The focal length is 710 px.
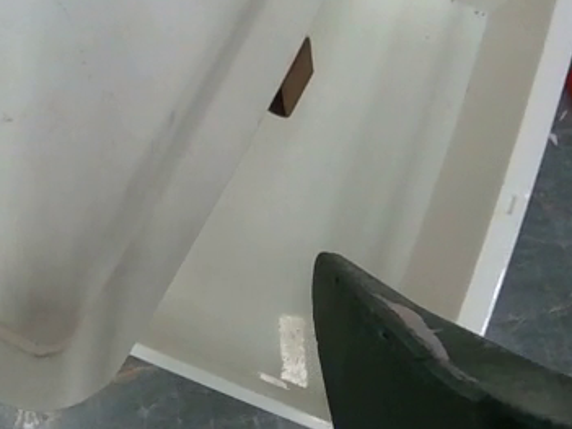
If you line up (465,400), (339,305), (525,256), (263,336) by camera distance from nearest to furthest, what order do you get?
1. (465,400)
2. (339,305)
3. (263,336)
4. (525,256)

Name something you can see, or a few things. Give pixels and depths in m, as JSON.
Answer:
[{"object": "open white drawer", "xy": [540, 101], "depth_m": 0.336}]

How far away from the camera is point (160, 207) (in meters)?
0.191

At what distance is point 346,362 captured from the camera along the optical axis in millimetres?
128

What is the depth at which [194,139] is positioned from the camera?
7.69 inches

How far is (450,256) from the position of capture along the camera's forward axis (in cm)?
34.7

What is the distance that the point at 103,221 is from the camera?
0.198 metres

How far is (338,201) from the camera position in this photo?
379 mm

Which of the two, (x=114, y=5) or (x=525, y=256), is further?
(x=525, y=256)

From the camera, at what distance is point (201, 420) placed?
430 mm

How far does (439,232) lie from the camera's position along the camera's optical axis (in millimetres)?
366

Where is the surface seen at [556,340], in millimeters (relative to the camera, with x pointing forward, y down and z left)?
(482, 78, -165)

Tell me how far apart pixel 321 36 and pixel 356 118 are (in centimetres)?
4.7

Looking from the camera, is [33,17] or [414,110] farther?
[414,110]

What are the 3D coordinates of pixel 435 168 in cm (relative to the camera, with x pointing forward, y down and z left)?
(39.3, -2.5, -7.7)

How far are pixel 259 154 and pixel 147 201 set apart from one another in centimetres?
17.7

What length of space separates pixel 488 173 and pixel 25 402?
24.0cm

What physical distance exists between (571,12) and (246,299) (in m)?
0.201
